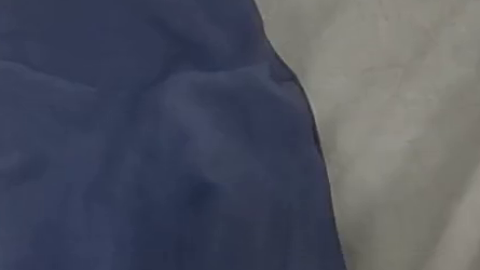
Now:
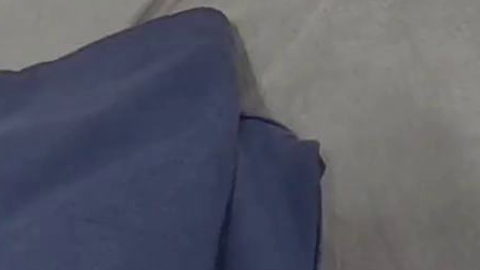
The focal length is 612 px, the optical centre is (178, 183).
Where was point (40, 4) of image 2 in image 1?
out of view
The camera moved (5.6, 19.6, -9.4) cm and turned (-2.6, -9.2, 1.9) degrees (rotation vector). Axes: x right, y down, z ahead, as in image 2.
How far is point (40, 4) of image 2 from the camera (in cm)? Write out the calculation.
Match in image 1: out of view, so can't triangulate
Depth ≈ 26.6 cm
